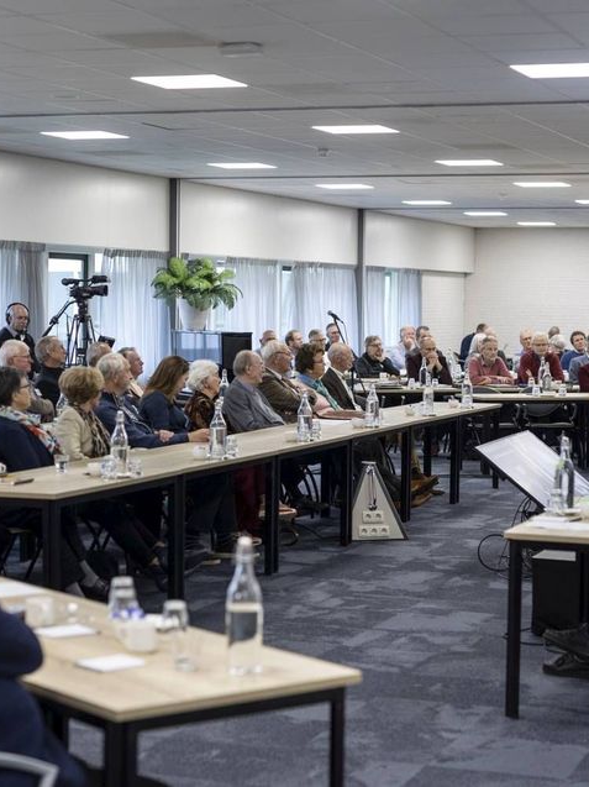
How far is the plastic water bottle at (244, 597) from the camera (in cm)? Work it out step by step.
Edges: (244, 535), (244, 675)
Physical size ~ 32.2 cm
Apparent size = 675 - 535 = 140 px
Focal length ~ 1450 px
Distance = focal length * physical size / apparent size = 1450 * 32.2 / 140 = 333.5 cm
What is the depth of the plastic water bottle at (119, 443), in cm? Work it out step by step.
Edges: (120, 409), (117, 476)
Physical size ~ 32.5 cm
Apparent size = sqrt((120 - 117)**2 + (476 - 409)**2) = 67 px
Distance = focal length * physical size / apparent size = 1450 * 32.5 / 67 = 703.4 cm
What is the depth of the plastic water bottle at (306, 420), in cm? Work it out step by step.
Edges: (305, 393), (305, 442)
Physical size ~ 30.8 cm
Apparent size = 442 - 393 = 49 px
Distance = focal length * physical size / apparent size = 1450 * 30.8 / 49 = 911.4 cm
